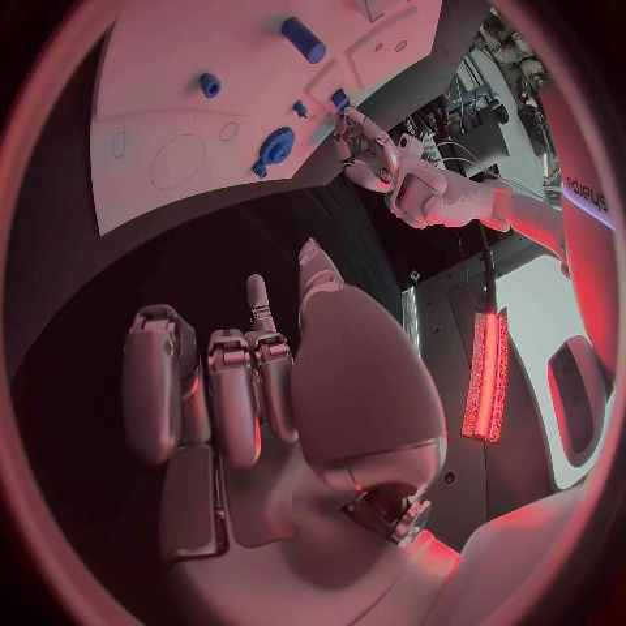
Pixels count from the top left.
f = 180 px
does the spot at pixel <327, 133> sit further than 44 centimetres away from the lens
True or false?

false

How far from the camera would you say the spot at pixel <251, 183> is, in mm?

289 millimetres

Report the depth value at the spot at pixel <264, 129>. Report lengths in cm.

17.9 centimetres

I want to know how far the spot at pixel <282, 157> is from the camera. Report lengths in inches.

9.3 inches

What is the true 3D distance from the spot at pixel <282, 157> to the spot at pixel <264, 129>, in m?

0.060 metres

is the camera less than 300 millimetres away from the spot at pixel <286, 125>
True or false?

true

